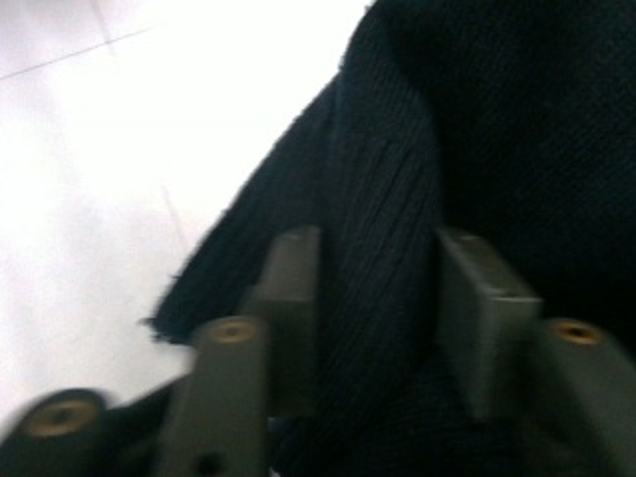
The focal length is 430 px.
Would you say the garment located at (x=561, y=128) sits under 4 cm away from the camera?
No
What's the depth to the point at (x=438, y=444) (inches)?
About 3.3 in
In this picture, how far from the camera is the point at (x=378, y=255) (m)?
About 0.091 m
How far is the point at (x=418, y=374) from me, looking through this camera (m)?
About 0.089 m
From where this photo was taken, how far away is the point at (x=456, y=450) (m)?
About 0.082 m
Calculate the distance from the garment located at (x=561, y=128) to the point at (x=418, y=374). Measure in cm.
About 6.2 cm
